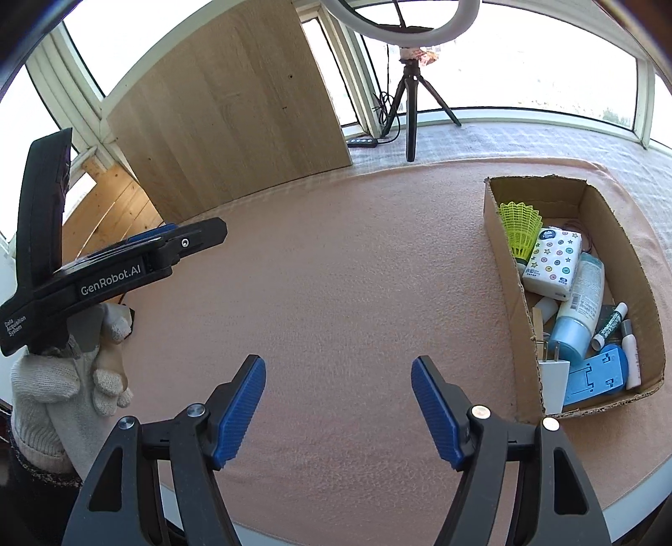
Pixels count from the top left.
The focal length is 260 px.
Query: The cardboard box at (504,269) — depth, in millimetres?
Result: Roughly 222 mm.
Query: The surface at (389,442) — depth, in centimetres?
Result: That's 20.4 cm.
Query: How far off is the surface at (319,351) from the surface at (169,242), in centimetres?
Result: Around 19.8 cm.
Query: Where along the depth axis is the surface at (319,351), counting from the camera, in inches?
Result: Somewhere near 10.9 in.
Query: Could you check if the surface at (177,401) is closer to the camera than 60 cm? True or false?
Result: True.
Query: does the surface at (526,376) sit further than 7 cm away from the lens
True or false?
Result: True.
